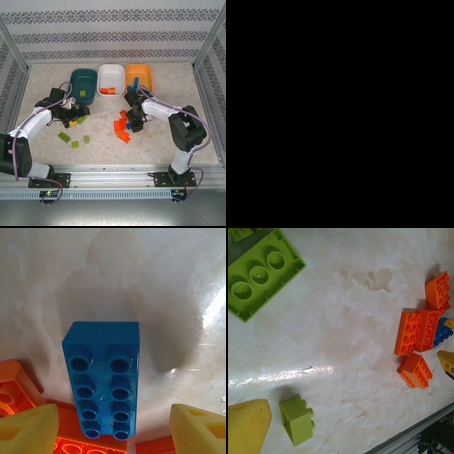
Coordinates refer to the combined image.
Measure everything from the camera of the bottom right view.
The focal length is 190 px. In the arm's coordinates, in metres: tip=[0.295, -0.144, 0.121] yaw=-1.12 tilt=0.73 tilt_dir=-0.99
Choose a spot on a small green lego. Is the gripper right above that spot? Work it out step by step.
Small green lego: at (297, 420)
Going straight down, the gripper lands at: (285, 347)
Offset right in the picture: about -0.008 m, after correcting for the viewing angle (in raw pixels, the point is right of the landing spot)
Offset up in the picture: about -0.058 m
Picture right, in the arm's axes = (cos(yaw), sin(yaw)) = (cos(-1.12), sin(-1.12)) = (0.436, -0.900)
Picture up, in the arm's axes = (-sin(yaw), cos(yaw)) = (0.900, 0.436)
Move = offset right * picture right + offset up * picture up = -0.008 * (0.436, -0.900) + (-0.058) * (0.900, 0.436) = (-0.056, -0.018) m
New position = tip + move = (0.295, -0.144) + (-0.056, -0.018) = (0.239, -0.162) m
Distance to move = sqrt((-0.056)^2 + (-0.018)^2) = 0.059 m
Lined up (within 0.02 m)? 0.059 >= 0.02, so no
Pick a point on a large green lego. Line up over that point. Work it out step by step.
Large green lego: at (256, 272)
Going straight down, the gripper lands at: (285, 347)
Offset right in the picture: about -0.015 m
Offset up in the picture: about 0.065 m
Picture right, in the arm's axes = (cos(yaw), sin(yaw)) = (cos(-1.12), sin(-1.12)) = (0.436, -0.900)
Picture up, in the arm's axes = (-sin(yaw), cos(yaw)) = (0.900, 0.436)
Move = offset right * picture right + offset up * picture up = -0.015 * (0.436, -0.900) + 0.065 * (0.900, 0.436) = (0.052, 0.042) m
New position = tip + move = (0.295, -0.144) + (0.052, 0.042) = (0.347, -0.102) m
Distance to move = sqrt(0.052^2 + 0.042^2) = 0.067 m
Lined up before the move (within 0.02 m)? 0.067 >= 0.02, so no
